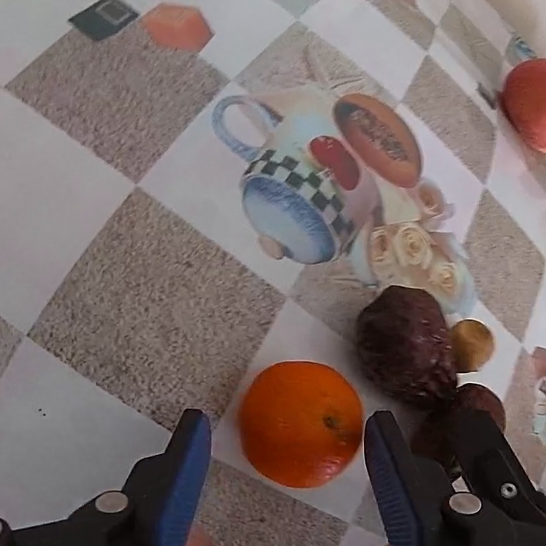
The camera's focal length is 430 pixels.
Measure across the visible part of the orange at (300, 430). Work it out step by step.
True size ~ 4.0 cm
Endpoints: (300, 360), (300, 488)
Size in pixels = 488 - 360 = 128 px
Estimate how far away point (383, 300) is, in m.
0.152
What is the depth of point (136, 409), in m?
0.124
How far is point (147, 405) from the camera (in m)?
0.125
